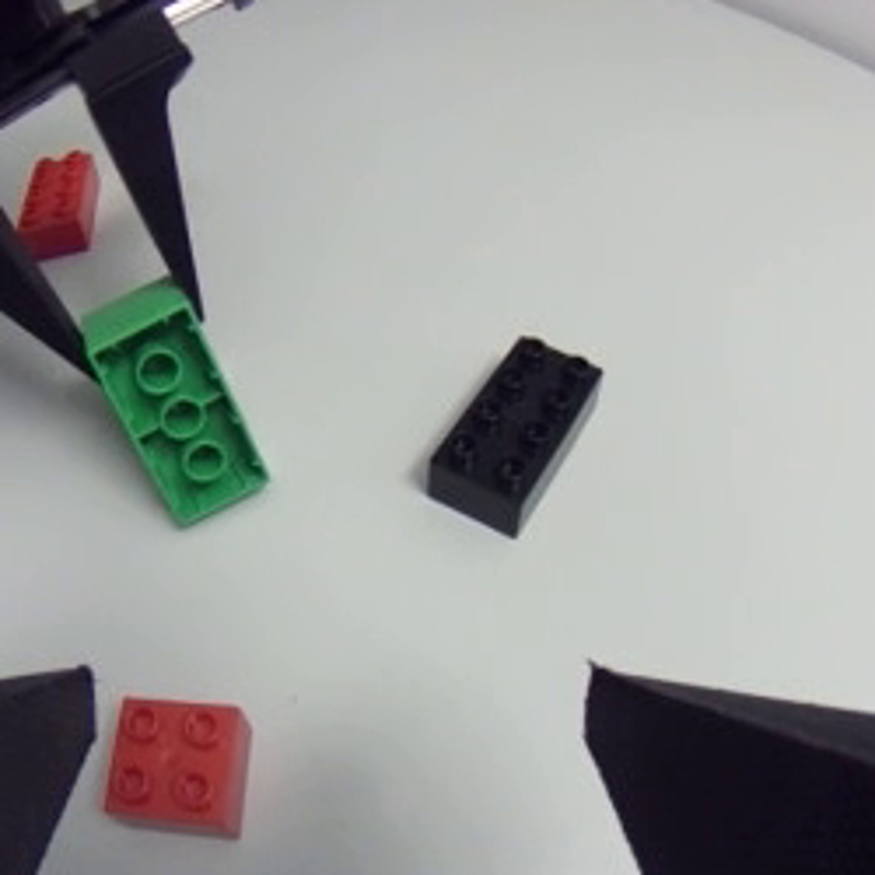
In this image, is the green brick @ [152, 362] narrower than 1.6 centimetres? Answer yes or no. No
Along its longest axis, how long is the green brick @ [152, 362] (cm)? About 6.9 centimetres
